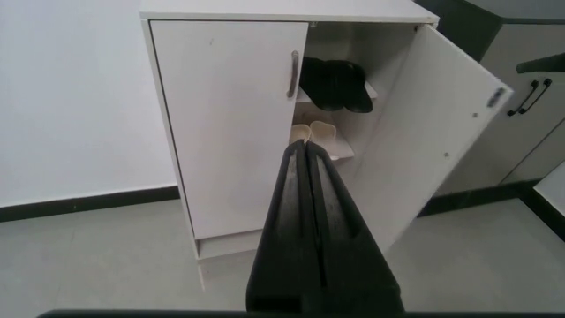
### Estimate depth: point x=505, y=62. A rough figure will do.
Roughly 651 mm.

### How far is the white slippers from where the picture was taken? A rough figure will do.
Around 889 mm.

